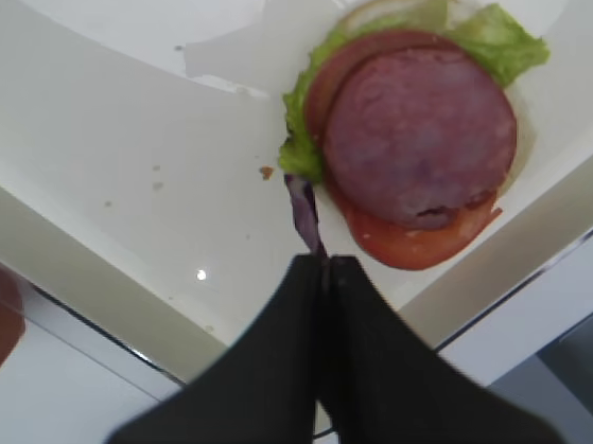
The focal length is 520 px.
Would the pink meat round appear on the right or left if this photo were shown unmirrored?
right
If this photo were printed as a transparency, would the pink meat round appear on the right or left when viewed face-down?
left
